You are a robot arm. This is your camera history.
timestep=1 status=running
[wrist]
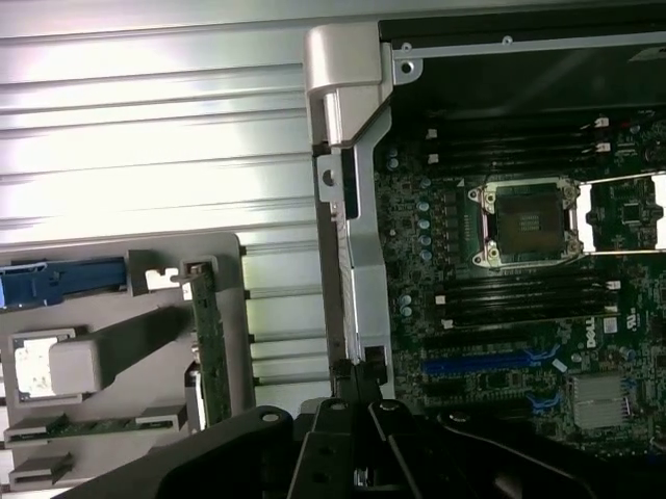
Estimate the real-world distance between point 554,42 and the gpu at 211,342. Approximately 288mm
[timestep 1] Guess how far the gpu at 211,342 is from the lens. Approximately 313mm
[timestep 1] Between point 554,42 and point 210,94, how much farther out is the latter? Approximately 162mm
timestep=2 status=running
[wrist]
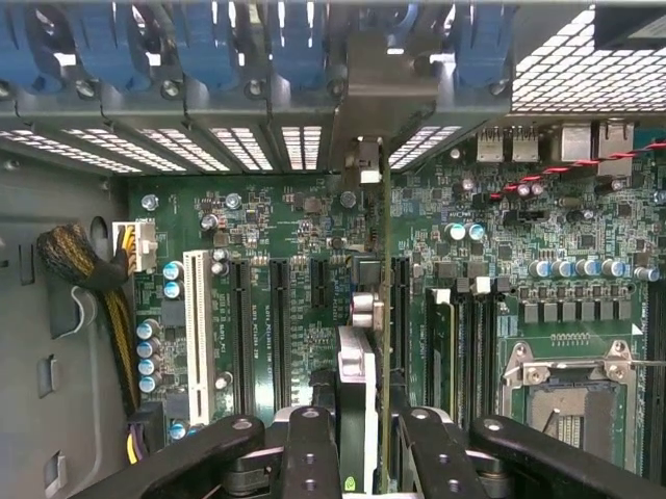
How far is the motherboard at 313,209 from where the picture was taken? Approximately 210mm
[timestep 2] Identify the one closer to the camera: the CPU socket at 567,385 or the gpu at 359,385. The gpu
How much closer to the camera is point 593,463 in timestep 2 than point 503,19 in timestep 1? 115mm
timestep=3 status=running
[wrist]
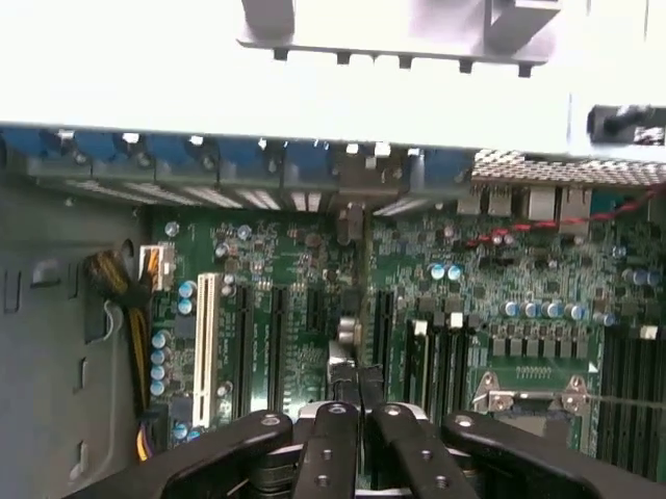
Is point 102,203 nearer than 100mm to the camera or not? Nope
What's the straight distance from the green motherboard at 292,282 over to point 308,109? Approximately 160mm
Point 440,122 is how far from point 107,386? Approximately 202mm
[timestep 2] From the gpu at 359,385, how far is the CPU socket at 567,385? Approximately 158mm
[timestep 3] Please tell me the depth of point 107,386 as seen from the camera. Approximately 205mm
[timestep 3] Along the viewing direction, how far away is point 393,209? Approximately 194mm
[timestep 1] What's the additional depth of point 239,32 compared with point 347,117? Approximately 159mm
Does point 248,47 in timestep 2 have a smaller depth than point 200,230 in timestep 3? Yep
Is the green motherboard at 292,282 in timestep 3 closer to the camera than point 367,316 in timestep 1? Nope
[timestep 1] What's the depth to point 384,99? Approximately 200mm
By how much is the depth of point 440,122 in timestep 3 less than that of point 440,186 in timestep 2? 121mm
